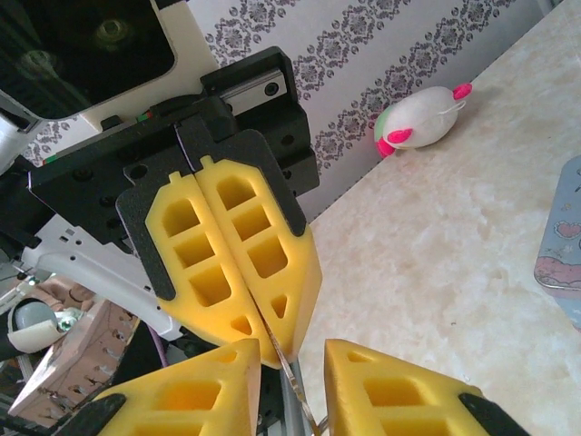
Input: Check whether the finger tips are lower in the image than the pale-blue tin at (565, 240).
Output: yes
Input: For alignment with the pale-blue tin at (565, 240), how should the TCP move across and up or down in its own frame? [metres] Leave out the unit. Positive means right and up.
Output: [0.201, -0.052]
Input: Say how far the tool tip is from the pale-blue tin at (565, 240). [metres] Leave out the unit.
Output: 0.260
